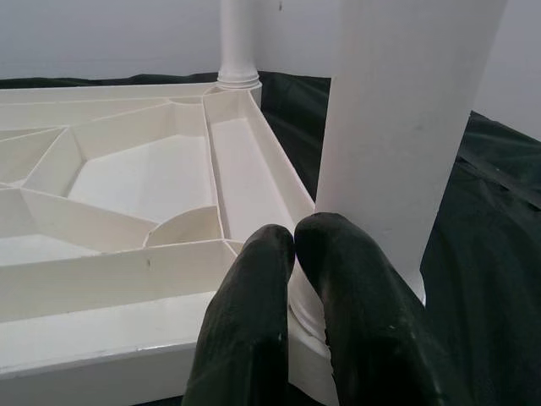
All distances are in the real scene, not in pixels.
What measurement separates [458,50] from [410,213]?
0.041 meters

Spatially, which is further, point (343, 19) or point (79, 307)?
point (79, 307)

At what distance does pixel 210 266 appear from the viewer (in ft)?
0.436

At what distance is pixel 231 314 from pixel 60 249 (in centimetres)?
14.3

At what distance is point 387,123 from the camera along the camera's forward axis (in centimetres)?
8.3

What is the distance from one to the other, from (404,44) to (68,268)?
136 millimetres

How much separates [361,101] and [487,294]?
167 mm

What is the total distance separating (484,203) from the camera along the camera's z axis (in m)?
0.290

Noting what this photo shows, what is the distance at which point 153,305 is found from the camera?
0.130 metres

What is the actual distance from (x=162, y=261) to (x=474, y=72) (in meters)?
0.116

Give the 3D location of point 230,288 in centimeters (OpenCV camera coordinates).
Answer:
(-0.8, 1.7, 6.7)

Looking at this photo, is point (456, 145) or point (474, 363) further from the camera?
point (474, 363)

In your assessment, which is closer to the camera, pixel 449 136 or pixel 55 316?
pixel 449 136

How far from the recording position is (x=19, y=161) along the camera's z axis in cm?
24.1

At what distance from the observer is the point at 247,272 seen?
0.068 meters

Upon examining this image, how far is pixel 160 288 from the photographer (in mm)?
132

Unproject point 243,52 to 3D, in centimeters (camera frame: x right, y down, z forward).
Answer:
(-2.9, -15.5, 36.0)

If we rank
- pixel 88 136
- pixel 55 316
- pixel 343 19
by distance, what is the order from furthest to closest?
pixel 88 136 > pixel 55 316 > pixel 343 19

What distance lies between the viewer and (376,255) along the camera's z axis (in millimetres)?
71

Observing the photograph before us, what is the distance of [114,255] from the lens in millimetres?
132

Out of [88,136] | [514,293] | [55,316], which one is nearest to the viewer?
[55,316]

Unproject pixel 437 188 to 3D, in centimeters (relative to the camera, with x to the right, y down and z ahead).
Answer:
(4.4, -0.3, 9.1)

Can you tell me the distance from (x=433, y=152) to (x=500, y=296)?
0.507 ft
